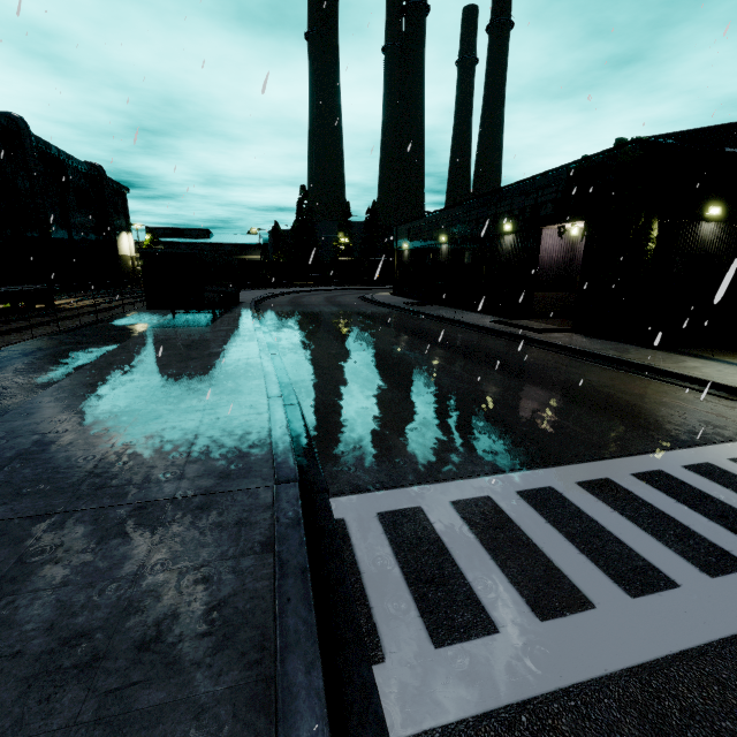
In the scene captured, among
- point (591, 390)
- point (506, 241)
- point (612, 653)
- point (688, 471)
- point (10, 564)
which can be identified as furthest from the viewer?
point (506, 241)

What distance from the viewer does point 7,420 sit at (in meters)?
7.00

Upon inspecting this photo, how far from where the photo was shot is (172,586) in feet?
11.1

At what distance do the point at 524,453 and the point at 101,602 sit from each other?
20.0ft

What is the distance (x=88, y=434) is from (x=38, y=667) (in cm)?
462

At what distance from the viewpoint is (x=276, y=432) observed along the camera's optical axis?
6.57 meters

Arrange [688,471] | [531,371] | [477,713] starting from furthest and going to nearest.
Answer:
[531,371] > [688,471] > [477,713]

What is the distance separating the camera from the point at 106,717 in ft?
7.88

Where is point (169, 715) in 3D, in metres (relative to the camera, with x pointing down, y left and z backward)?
(2.28, 1.30, -2.42)

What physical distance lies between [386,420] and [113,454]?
4857 millimetres

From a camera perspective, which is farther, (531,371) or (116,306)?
(116,306)

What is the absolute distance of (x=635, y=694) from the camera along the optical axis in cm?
281

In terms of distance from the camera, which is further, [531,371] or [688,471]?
[531,371]

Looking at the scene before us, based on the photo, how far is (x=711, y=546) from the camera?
4348mm

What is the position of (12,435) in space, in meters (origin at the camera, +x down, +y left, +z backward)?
(1.17, 6.17, -6.38)

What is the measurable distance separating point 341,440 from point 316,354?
7.52m

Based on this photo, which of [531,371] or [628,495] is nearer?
[628,495]

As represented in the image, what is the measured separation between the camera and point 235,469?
17.7 ft

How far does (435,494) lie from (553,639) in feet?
7.37

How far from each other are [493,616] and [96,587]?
3672mm

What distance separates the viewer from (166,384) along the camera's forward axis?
9.34 metres

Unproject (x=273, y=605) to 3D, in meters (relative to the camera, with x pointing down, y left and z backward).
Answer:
(2.07, 0.83, -3.22)

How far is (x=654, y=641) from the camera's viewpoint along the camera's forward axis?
10.5 feet
